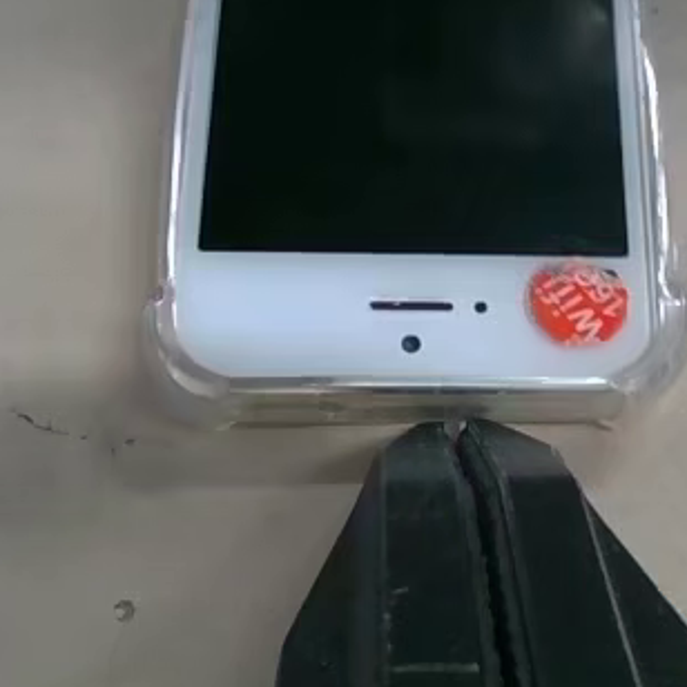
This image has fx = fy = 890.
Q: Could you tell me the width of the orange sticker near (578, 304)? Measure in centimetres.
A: Approximately 1.1 cm.
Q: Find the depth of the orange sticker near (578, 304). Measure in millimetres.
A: Approximately 101 mm.
